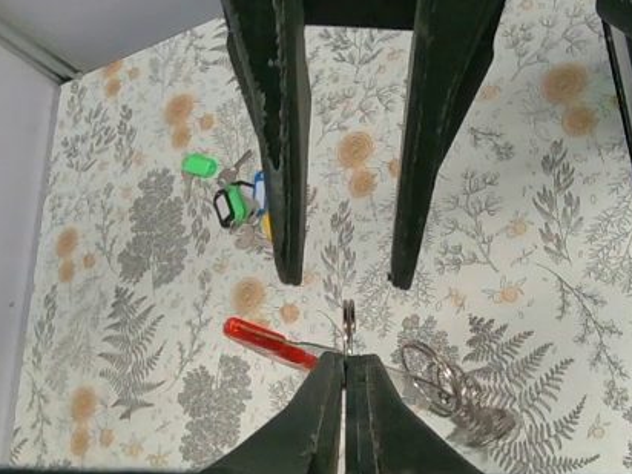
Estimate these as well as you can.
The spot at pixel (157, 359) appears at a camera distance of 63.8 cm.
In camera coordinates, the spot at pixel (528, 141) has a depth of 51.7 cm.
Of the spot at pixel (502, 135) and the spot at pixel (9, 128), the more distant from the viewpoint is the spot at pixel (9, 128).
The depth of the spot at pixel (249, 138) is 68.3 cm.
The z-distance from the camera to the spot at pixel (103, 158) is 80.0 cm.
From the viewpoint of this photo, the spot at pixel (103, 195) is 77.5 cm away.
In the real scene, the spot at pixel (249, 138) and the spot at pixel (157, 359) are separated by 26.1 cm, point to point.
